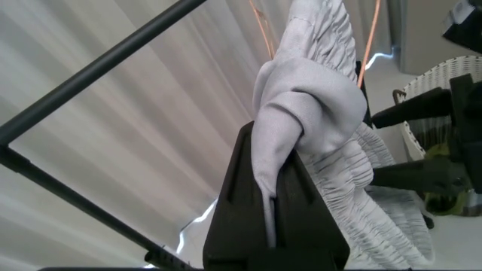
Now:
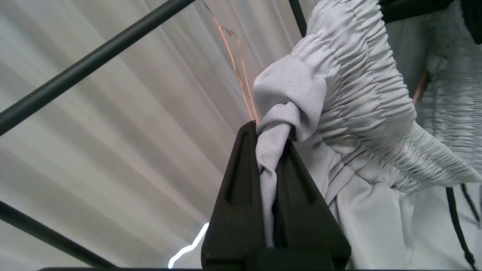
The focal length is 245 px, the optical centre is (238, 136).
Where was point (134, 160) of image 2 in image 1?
[151, 135]
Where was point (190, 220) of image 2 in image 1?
[201, 193]
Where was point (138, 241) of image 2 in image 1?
[152, 211]
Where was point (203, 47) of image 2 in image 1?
[223, 24]
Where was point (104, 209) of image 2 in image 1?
[121, 180]
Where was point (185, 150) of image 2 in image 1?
[200, 128]
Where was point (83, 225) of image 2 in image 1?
[103, 193]
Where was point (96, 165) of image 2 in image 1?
[115, 138]
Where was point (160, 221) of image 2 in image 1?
[173, 194]
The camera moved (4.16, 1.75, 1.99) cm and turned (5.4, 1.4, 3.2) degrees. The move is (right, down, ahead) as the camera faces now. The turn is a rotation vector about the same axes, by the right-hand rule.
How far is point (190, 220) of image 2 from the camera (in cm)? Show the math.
Same point in image 1: (201, 193)
Lens distortion: small
With the camera's turn undone = (201, 193) rotated by (-5.4, -1.4, -3.2) degrees = (198, 220)
Shift in x = 198 - 190 = 8 px, too small to triangulate
Estimated depth: about 139.6 cm
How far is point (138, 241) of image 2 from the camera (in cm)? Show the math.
Same point in image 1: (152, 211)
Lens distortion: small
With the camera's turn undone = (152, 211) rotated by (-5.4, -1.4, -3.2) degrees = (147, 243)
Shift in x = 147 - 138 = 9 px, too small to triangulate
Estimated depth: about 126.2 cm
